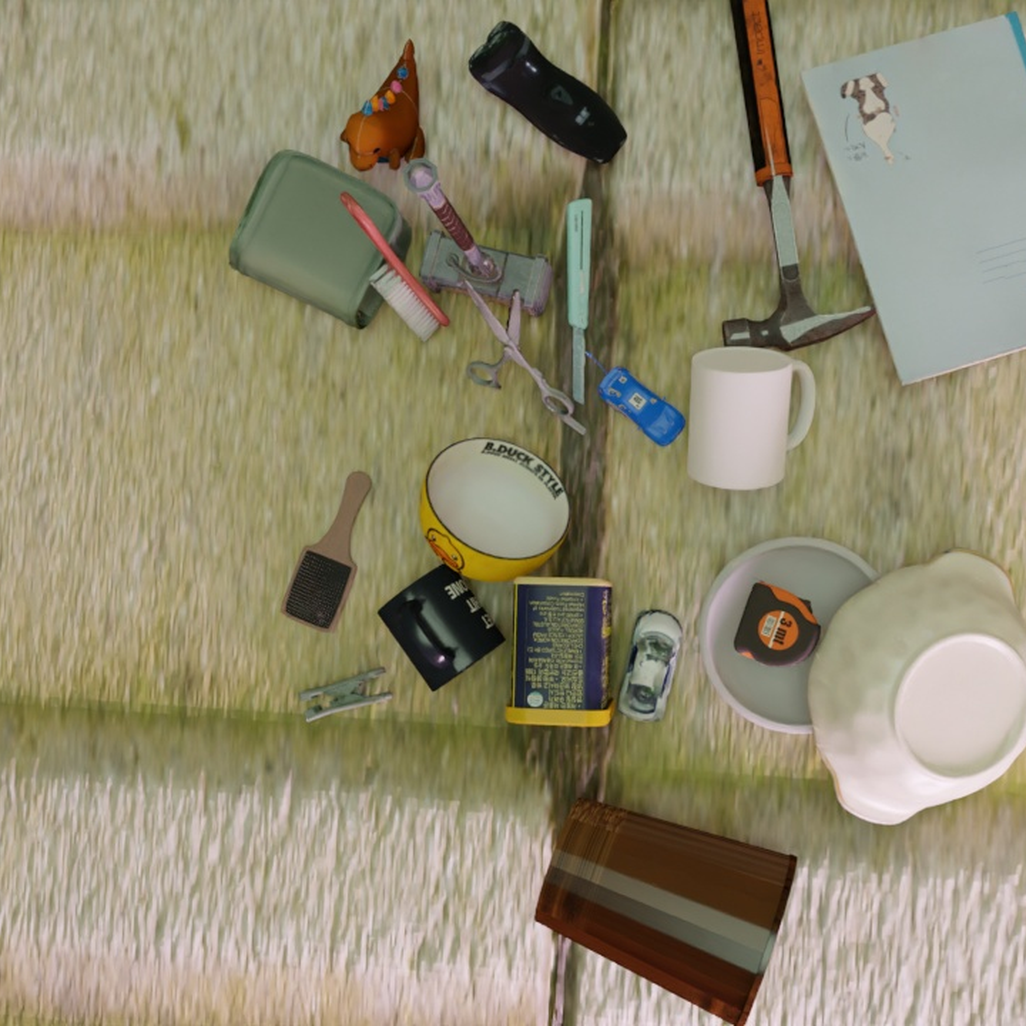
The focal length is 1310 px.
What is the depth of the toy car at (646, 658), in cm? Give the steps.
Edge pixels: (663, 610), (638, 720)
Physical size across the view ≈ 9.0 cm
Size in pixels = √((663 - 638)² + (720 - 610)²) = 113 px
Depth = focal length · physical size / size in pixels = 1310 · 9.0 / 113 = 104.3 cm
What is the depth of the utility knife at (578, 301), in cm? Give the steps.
Edge pixels: (578, 199), (578, 405)
Physical size across the view ≈ 16.6 cm
Size in pixels = 405 - 199 = 206 px
Depth = focal length · physical size / size in pixels = 1310 · 16.6 / 206 = 105.6 cm
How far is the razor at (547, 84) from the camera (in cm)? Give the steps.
Edge pixels: (483, 42), (616, 155)
Physical size across the view ≈ 13.8 cm
Size in pixels = √((616 - 483)² + (155 - 42)²) = 175 px
Depth = focal length · physical size / size in pixels = 1310 · 13.8 / 175 = 103.3 cm
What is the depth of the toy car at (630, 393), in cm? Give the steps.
Edge pixels: (586, 354), (682, 432)
Physical size across the view ≈ 9.6 cm
Size in pixels = √((682 - 586)² + (432 - 354)²) = 124 px
Depth = focal length · physical size / size in pixels = 1310 · 9.6 / 124 = 101.4 cm
